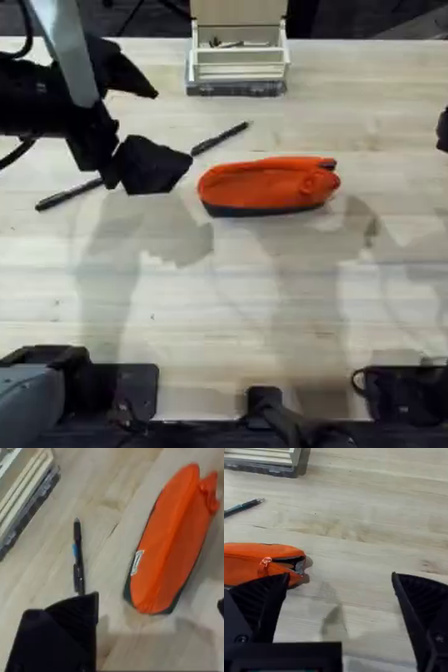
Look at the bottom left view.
[request] ok so the pen at 78,555 and the bag at 172,540, which one is further away from the camera in this shot
1) the pen
2) the bag
[reply] 1
[request] Width of the bag at 172,540 please.
1) 124 millimeters
2) 82 millimeters
[reply] 2
[request] What size is the bag at 172,540 along its longest edge?
1) 387 millimeters
2) 192 millimeters
[reply] 2
